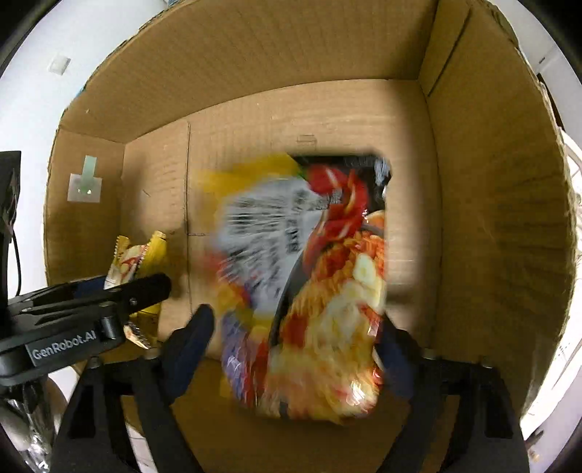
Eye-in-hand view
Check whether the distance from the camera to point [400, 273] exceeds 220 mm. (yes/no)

no

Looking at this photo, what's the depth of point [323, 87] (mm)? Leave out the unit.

136

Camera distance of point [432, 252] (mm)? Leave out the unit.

131

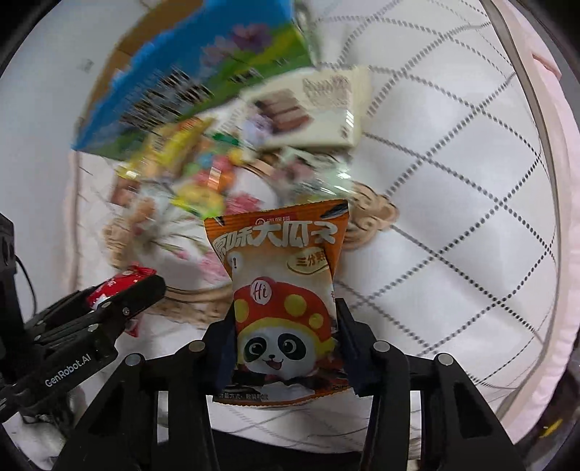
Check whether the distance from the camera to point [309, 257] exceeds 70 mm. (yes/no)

yes

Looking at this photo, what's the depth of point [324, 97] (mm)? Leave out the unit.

177

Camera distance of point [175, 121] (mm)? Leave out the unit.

236

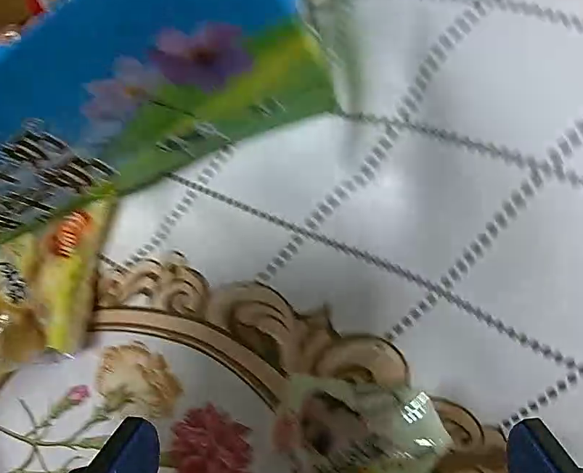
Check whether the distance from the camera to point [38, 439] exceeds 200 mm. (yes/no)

yes

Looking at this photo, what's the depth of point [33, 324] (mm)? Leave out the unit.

235

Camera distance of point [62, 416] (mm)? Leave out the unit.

243

